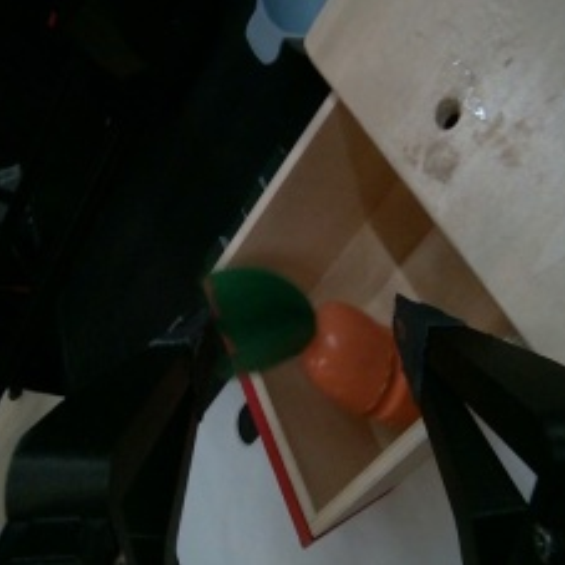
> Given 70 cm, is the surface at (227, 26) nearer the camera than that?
yes
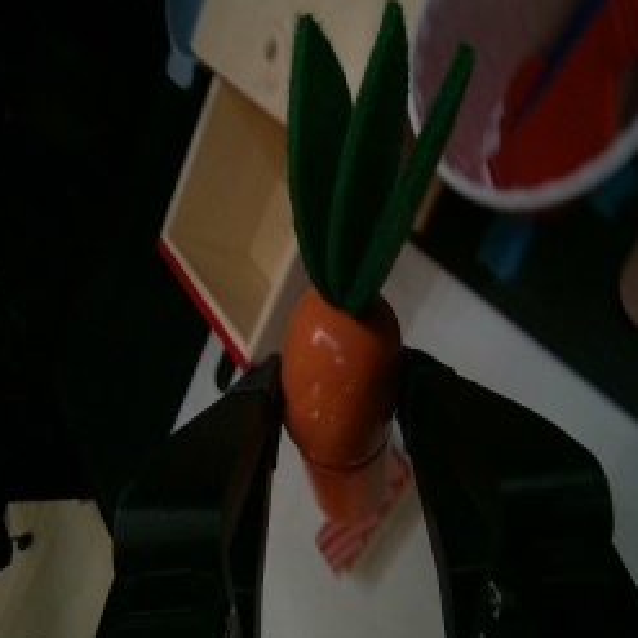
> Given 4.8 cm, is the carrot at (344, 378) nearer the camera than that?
no
